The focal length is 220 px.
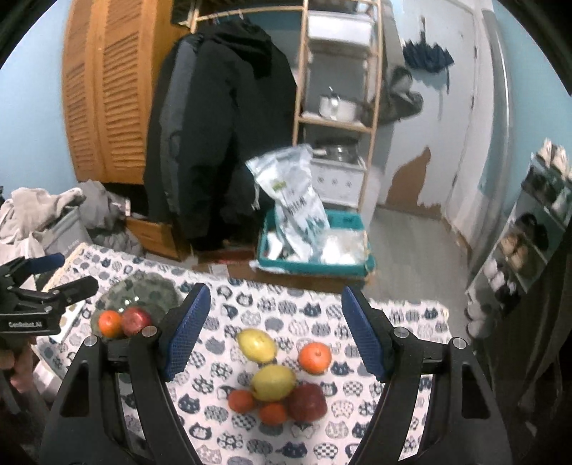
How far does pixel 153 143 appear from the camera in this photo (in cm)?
63.4

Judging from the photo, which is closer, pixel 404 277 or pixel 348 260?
pixel 348 260

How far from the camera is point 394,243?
4.266ft

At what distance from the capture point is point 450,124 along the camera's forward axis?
1122mm

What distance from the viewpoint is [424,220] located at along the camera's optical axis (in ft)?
5.056

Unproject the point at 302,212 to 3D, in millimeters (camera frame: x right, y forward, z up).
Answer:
(82, 692, 60)

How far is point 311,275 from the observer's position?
63.6 centimetres

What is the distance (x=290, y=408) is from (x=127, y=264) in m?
0.552

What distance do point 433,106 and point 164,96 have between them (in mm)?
1659

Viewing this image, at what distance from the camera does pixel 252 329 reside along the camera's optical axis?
0.371 meters

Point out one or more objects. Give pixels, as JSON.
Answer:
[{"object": "counter", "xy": [393, 322]}]

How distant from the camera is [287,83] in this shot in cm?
77.9

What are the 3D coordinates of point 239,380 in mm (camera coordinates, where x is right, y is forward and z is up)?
(-68, 333, -273)

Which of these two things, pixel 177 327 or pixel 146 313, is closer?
pixel 177 327

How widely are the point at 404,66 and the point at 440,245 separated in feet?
4.069

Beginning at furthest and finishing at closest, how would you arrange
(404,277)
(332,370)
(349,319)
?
1. (404,277)
2. (332,370)
3. (349,319)

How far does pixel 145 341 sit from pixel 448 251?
1.742m

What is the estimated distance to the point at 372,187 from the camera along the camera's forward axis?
3.622ft
